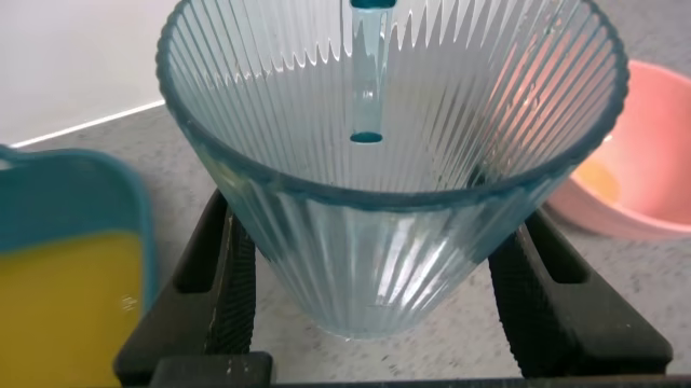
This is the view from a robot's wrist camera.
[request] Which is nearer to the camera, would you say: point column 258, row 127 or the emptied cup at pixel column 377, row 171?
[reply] point column 258, row 127
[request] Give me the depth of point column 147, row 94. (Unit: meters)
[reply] 0.337
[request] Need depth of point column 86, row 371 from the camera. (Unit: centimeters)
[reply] 23.2
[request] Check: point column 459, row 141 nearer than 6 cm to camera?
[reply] no
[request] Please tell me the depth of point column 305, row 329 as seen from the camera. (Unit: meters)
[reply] 0.247
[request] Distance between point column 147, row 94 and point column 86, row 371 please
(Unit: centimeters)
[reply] 24.1
